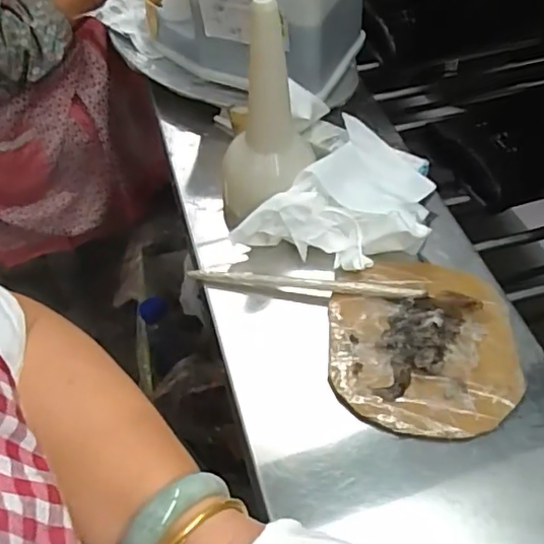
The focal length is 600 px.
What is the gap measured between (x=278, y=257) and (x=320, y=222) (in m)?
0.05

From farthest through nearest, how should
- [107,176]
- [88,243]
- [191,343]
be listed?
[88,243] > [107,176] > [191,343]

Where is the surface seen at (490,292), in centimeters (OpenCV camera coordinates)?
(18.2, 1.7, 49.3)

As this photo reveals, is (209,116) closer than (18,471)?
No

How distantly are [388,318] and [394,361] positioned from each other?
4.2 centimetres

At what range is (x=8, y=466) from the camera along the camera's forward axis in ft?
0.78

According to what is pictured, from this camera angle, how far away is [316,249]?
0.53m

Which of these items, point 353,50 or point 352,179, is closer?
point 352,179

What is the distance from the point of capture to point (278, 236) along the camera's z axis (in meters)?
0.52

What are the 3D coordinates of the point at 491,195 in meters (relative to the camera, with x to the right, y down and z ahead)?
(0.215, -0.075, 0.579)

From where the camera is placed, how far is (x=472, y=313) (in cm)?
47.6

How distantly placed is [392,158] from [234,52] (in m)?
0.21

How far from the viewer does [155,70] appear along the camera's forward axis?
0.67 meters

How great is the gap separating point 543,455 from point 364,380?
13.3cm

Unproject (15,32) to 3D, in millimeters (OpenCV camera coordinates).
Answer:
(-323, -301, 754)

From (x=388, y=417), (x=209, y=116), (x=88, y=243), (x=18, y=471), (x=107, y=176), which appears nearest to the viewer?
(x=18, y=471)

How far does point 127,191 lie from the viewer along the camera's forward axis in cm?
104.7

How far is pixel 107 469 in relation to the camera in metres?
0.31

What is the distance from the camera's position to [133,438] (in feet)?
1.06

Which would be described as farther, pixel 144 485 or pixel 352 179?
pixel 352 179

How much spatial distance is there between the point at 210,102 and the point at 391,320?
0.32 metres

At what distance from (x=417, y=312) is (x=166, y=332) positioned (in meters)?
0.48

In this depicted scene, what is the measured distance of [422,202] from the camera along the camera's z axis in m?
0.55
